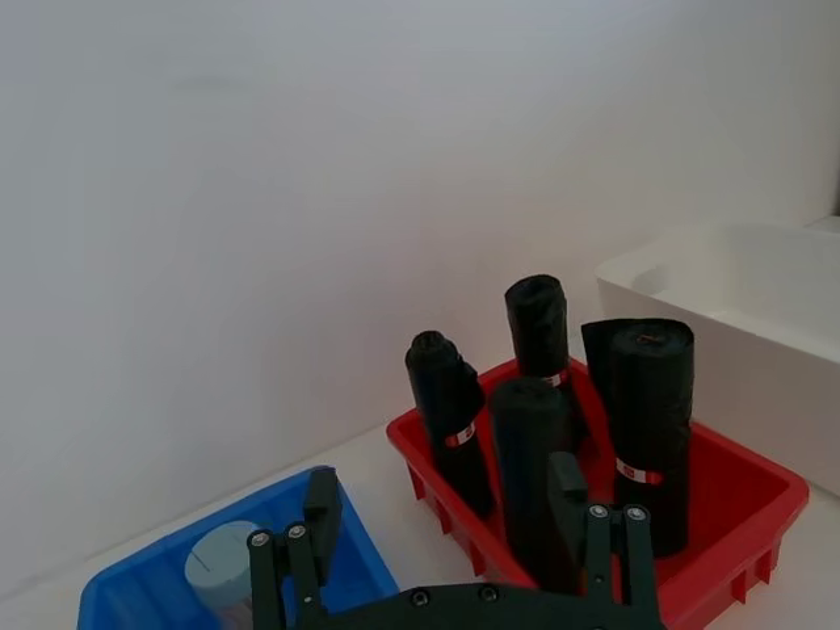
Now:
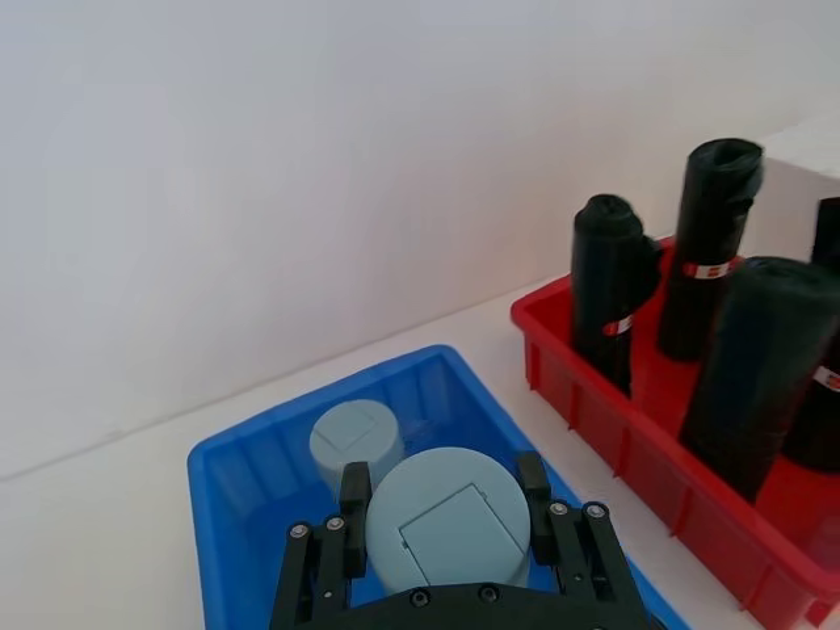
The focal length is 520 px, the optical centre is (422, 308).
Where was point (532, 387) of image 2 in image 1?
[418, 497]
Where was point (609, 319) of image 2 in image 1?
[448, 433]
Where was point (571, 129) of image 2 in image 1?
[442, 269]
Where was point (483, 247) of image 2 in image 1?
[379, 373]
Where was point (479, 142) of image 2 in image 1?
[360, 288]
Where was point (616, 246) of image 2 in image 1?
[433, 373]
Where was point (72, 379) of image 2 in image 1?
out of view
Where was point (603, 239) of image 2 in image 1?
[422, 369]
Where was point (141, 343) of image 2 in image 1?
[62, 485]
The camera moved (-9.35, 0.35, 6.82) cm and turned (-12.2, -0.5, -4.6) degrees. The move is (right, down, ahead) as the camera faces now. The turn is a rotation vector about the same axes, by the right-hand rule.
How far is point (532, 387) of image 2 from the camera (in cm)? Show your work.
In image 1: (418, 497)
Lens distortion: small
With the camera's turn undone = (418, 497) rotated by (12.2, 0.5, 4.6) degrees = (413, 378)
Shift in x = 413 - 532 = -119 px
Pixels from centre = 413 - 422 = -9 px
Depth = (focal length * move right - pixels from centre * move ahead) / shift = (520 * (-9.35) - (-9) * 6.82) / (-119) = (-4862 - (-61.38)) / (-119) = -4800.62 / (-119) = 40.3 cm
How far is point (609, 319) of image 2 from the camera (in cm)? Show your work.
In image 1: (448, 433)
Lens distortion: small
With the camera's turn undone = (448, 433) rotated by (12.2, 0.5, 4.6) degrees = (446, 322)
Shift in x = 446 - 609 = -163 px
Pixels from centre = 446 - 422 = 24 px
Depth = (focal length * move right - pixels from centre * move ahead) / shift = (520 * (-9.35) - 24 * 6.82) / (-163) = (-4862 - 163.68) / (-163) = -5025.68 / (-163) = 30.8 cm
